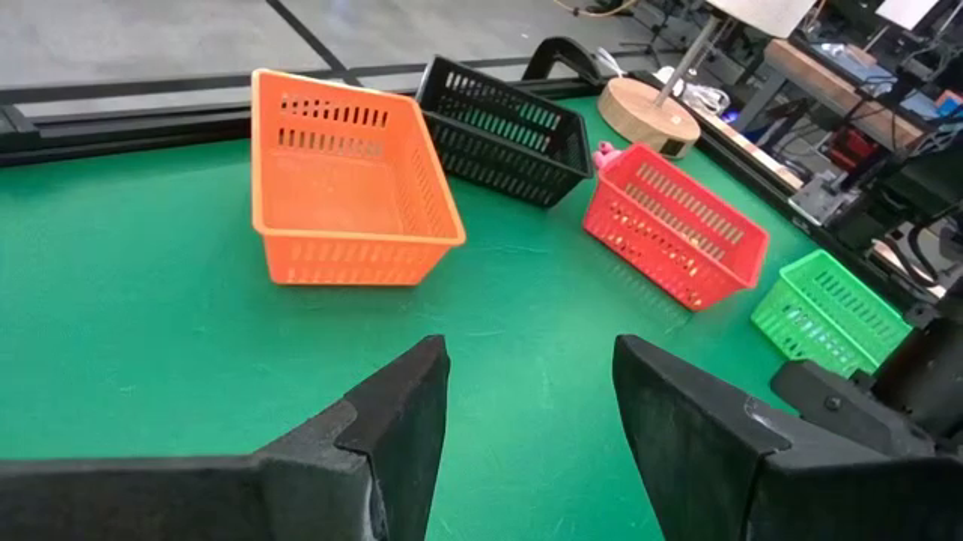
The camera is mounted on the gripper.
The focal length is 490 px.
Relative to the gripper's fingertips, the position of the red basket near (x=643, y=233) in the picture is higher.
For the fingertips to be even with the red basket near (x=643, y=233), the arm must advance 30.3 centimetres.
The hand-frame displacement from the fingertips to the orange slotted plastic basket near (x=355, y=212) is 10.4 centimetres left, 2.3 centimetres down and 24.8 centimetres forward.
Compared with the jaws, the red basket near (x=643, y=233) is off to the right.
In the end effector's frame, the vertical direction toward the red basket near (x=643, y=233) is down.
